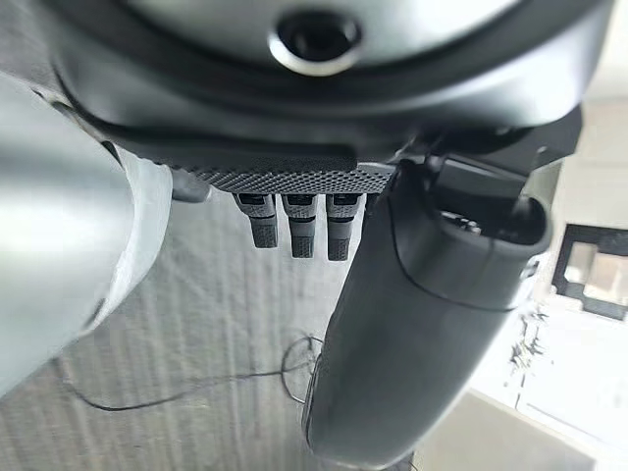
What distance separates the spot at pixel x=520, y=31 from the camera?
0.043 m.
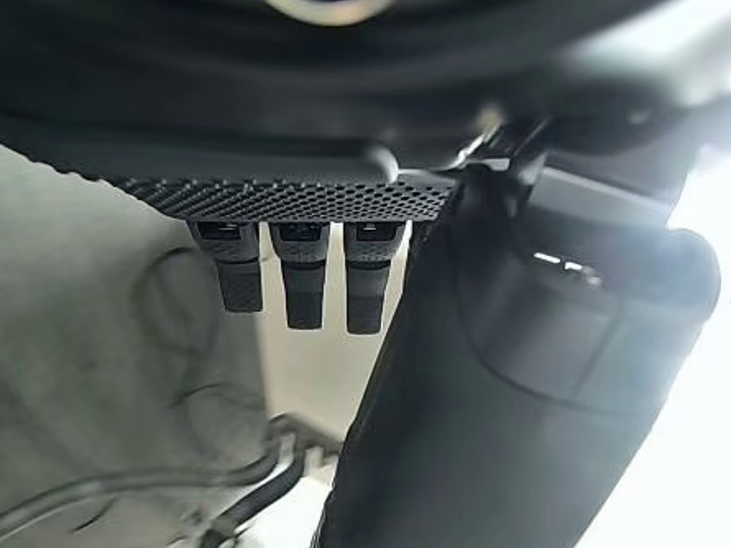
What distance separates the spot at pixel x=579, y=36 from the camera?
0.048 m.
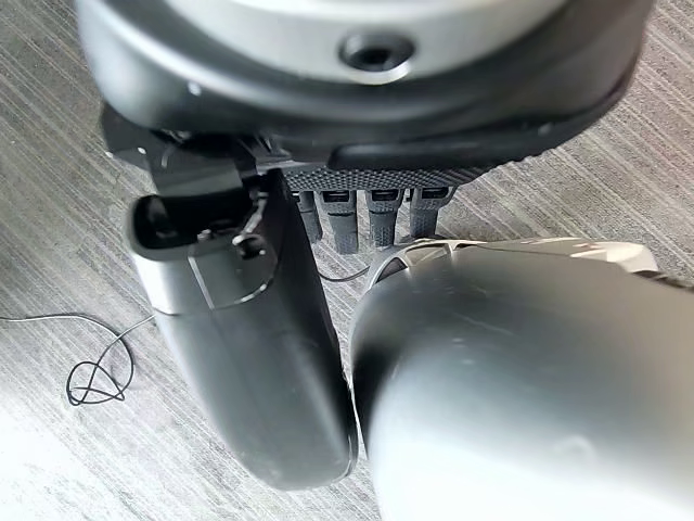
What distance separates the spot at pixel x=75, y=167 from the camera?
0.658 m.
